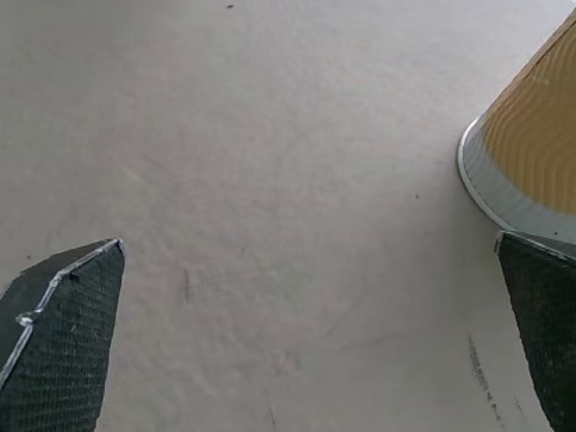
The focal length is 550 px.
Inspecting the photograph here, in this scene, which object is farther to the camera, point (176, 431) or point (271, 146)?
point (271, 146)

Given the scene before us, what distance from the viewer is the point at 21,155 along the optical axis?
0.21 meters

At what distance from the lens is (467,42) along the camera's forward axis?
293 millimetres

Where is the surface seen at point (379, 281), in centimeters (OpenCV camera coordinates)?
(3.3, 2.4, 20.4)

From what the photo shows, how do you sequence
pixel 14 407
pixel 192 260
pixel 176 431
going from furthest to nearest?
pixel 192 260, pixel 176 431, pixel 14 407

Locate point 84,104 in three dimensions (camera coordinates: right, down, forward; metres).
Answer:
(-0.087, -0.048, 0.229)

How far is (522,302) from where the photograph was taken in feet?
0.32

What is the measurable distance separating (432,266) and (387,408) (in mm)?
58

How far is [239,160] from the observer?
226mm

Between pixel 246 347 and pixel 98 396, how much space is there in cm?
9.8

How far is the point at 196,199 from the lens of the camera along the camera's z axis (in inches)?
8.33

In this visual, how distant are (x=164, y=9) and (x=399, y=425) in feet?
0.71

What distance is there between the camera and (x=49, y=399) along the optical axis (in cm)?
6.9

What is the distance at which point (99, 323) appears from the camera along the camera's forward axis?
3.52 inches

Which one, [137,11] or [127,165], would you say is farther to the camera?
[137,11]

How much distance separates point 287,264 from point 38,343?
0.453ft

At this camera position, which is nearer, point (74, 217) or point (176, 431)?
point (176, 431)

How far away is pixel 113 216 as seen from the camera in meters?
0.20

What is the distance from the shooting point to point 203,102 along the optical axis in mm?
240

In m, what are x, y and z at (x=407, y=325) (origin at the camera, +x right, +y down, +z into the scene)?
(0.041, 0.038, 0.196)

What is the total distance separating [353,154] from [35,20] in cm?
16.3

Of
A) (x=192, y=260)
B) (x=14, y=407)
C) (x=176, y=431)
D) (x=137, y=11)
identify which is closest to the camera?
(x=14, y=407)
